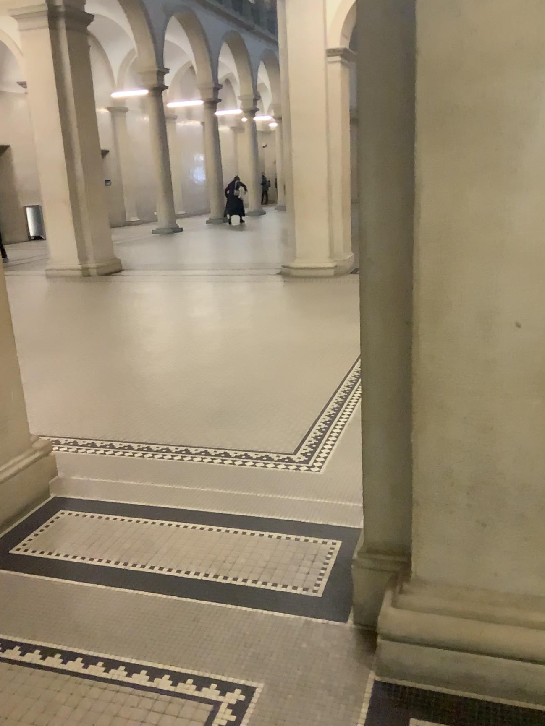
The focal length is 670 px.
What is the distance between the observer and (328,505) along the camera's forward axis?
3125 millimetres

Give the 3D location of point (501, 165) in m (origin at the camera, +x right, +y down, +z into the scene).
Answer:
(0.57, -0.49, 1.64)

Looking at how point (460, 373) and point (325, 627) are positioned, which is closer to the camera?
point (460, 373)

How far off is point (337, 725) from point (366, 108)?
177 cm

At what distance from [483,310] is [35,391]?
12.5 ft

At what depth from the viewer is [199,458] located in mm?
3710

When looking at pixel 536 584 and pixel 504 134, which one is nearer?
pixel 504 134

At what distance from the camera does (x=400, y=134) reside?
6.11 feet

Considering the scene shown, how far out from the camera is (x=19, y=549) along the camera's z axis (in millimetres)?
2855

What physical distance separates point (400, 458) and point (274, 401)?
2437mm

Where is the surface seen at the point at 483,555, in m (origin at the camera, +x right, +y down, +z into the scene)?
(0.62, 0.56, 1.95)

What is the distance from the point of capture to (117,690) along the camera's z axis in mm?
2040

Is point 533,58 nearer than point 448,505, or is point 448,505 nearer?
point 533,58

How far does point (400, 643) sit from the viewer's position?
6.64 feet

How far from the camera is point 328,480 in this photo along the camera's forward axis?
3.39 m

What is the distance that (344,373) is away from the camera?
4.94m

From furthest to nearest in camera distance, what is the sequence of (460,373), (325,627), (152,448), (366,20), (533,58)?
(152,448) > (325,627) > (366,20) > (460,373) > (533,58)

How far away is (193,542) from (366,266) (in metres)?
1.49

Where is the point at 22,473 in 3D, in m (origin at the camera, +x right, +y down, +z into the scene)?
(-1.19, 0.53, 3.18)

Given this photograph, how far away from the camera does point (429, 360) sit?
72.2 inches

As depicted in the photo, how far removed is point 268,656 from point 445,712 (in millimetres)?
562

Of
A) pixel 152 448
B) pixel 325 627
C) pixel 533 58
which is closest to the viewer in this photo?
pixel 533 58

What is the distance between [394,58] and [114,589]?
6.82ft
